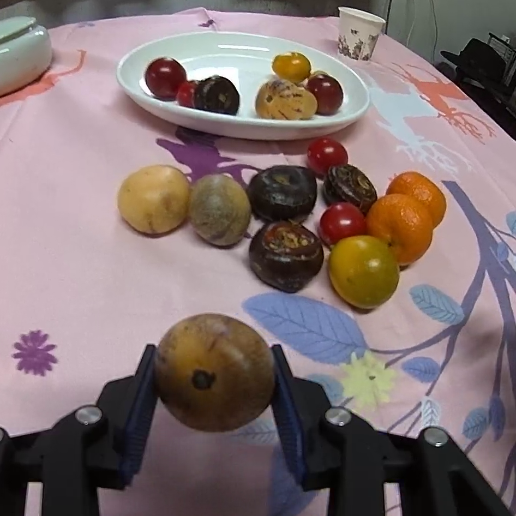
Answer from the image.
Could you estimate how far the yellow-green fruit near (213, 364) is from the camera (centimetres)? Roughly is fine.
roughly 10 cm
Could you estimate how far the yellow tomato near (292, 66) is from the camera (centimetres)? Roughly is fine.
roughly 30 cm
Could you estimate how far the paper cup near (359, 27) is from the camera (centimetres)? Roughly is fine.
roughly 36 cm
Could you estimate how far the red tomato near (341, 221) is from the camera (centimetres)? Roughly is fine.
roughly 19 cm
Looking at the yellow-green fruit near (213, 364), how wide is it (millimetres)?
roughly 38 mm
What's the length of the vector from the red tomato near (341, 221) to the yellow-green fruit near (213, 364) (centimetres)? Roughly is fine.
roughly 13 cm
